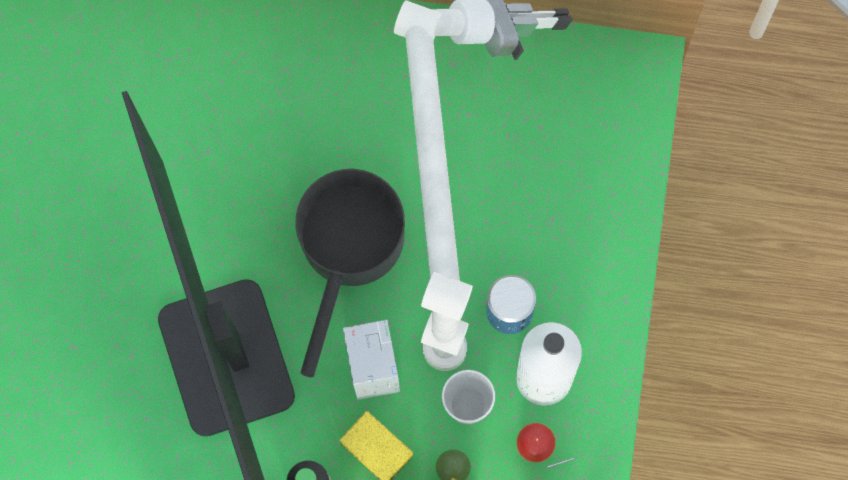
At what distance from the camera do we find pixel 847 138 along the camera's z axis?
13.462ft

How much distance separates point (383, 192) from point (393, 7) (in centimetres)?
32.1

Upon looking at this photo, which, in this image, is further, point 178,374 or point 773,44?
point 773,44

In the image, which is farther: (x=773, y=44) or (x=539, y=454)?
(x=773, y=44)

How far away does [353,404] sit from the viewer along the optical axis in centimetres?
327.4

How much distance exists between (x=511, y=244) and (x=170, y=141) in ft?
1.88

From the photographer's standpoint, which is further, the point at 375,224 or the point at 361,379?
the point at 375,224

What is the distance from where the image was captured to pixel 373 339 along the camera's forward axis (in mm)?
3140

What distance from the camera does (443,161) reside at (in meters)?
3.01

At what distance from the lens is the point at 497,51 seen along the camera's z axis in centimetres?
317.4

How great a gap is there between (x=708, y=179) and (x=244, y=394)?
4.014 ft

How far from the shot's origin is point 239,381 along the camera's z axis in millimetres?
3274

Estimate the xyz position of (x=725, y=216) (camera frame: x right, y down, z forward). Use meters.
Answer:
(0.586, -0.046, 4.071)

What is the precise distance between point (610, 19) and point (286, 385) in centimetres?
78.3

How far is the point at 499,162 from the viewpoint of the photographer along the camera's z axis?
132.22 inches

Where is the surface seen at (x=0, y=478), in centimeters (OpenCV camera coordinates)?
(-65.8, 37.0, 325.4)

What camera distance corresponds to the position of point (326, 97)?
11.108 feet
